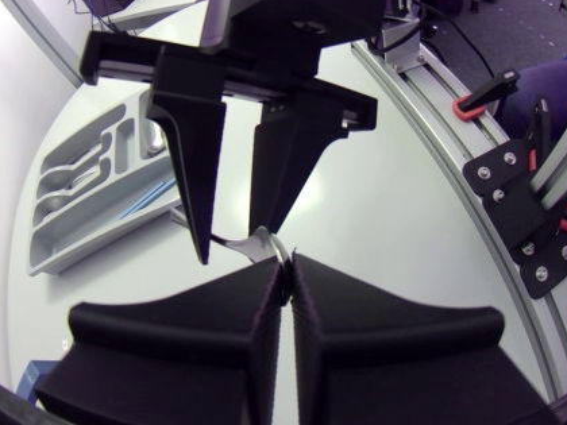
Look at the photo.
What's the depth to the spot at pixel x=200, y=204?

5 inches

What's the depth to the spot at pixel x=174, y=100?

4 inches

What's the depth to the spot at pixel x=65, y=269?

17 inches

What's the depth to the spot at pixel x=70, y=74?

28 inches

What's the depth to the spot at pixel x=135, y=270?

16 inches

What's the depth to the spot at pixel x=440, y=29?

51 inches

Estimate how far from the lens the spot at pixel x=119, y=135 is.

19 inches

The spot at pixel x=70, y=74 and the spot at pixel x=200, y=204: distance?

37 inches

